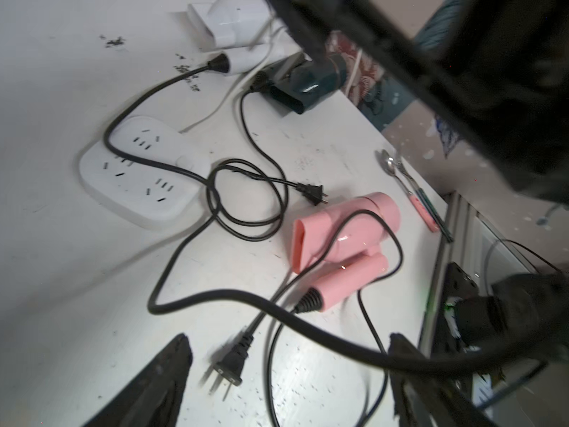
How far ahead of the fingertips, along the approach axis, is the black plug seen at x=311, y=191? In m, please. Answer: Around 0.26 m to go.
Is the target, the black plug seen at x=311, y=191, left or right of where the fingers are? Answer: The answer is right.
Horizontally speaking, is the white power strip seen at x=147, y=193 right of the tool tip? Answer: No
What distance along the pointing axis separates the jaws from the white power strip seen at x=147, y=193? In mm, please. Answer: Something like 148 mm.
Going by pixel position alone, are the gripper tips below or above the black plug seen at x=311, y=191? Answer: The gripper tips appear below the black plug seen at x=311, y=191 in the photo.
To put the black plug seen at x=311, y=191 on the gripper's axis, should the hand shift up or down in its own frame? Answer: Move down.
